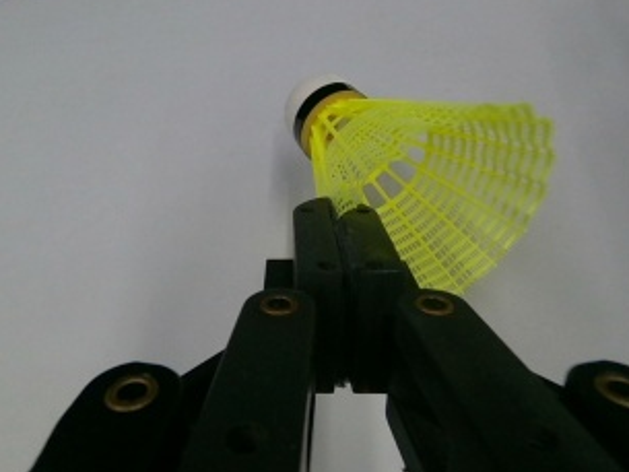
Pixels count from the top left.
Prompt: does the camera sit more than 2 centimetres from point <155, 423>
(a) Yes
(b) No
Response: a

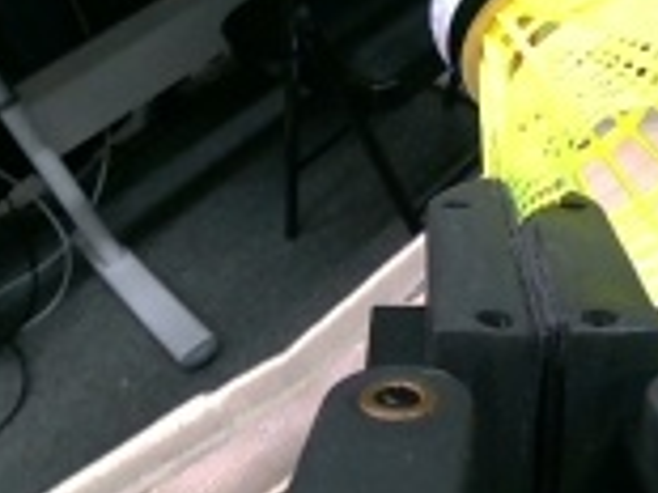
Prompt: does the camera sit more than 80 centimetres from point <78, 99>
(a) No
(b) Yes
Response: b

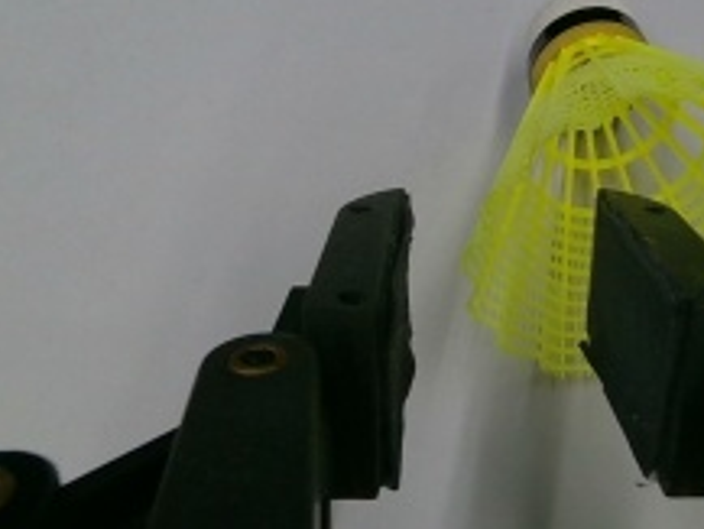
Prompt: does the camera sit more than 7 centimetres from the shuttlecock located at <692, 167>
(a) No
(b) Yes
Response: b

